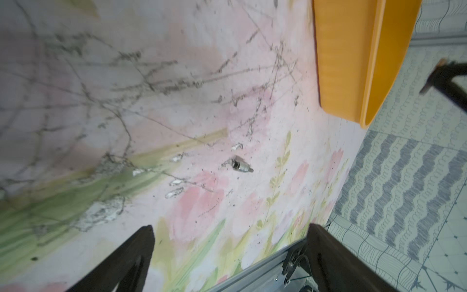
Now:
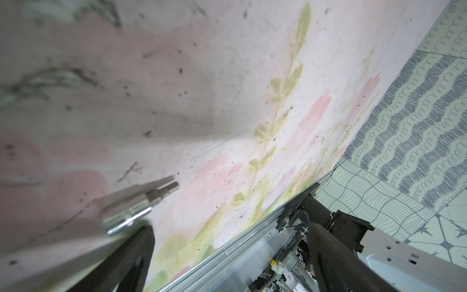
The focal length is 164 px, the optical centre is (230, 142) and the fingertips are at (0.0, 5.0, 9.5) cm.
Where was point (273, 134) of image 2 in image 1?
[278, 183]
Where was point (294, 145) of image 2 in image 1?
[290, 192]
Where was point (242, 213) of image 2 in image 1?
[260, 239]
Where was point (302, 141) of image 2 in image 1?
[295, 190]
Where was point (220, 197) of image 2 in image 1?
[252, 218]
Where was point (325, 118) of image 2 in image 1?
[307, 176]
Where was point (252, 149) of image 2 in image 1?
[268, 190]
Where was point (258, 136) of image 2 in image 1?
[271, 183]
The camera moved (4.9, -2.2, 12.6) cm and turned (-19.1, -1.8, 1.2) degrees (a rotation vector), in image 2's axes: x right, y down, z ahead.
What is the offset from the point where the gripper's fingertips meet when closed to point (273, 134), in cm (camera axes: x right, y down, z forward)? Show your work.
In image 1: (278, 183)
Lens distortion: small
Corrected for the turn = (278, 183) rotated by (19.1, 1.8, -1.2) degrees = (283, 127)
Parallax in x = 283 - 273 = 10 px
Pixels from centre = 283 - 230 = 53 px
Depth = (focal length * move right - pixels from centre * move ahead) / parallax = (164 * 4.9 - 53 * 12.6) / 10 = (803.6 - 667.8) / 10 = 135.8 / 10 = 13.6 cm
Right of the camera = (x - centre x) * depth / focal length = (273 - 230) * 13.6 / 164 = 3.6 cm
Down from the camera = (y - centre y) * depth / focal length = (134 - 142) * 13.6 / 164 = -0.7 cm
From the fingertips = (right, down, depth) - fingertips = (3.6, -0.7, 13.6) - (0.0, 5.0, 9.5) = (3.6, -5.7, 4.1) cm
If I closed now, would that point be between the fingertips? no
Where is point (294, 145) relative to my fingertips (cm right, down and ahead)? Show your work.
In image 1: (290, 192)
Lens distortion: small, but non-square pixels can throw off triangulation
Depth ≈ 19.1 cm
Right of the camera = (x - centre x) * depth / focal length = (294 - 230) * 19.1 / 164 = 7.5 cm
Down from the camera = (y - centre y) * depth / focal length = (145 - 142) * 19.1 / 164 = 0.3 cm
From the fingertips = (right, down, depth) - fingertips = (7.5, 0.3, 19.1) - (0.0, 5.0, 9.5) = (7.5, -4.7, 9.6) cm
If I closed now, would that point be between the fingertips? no
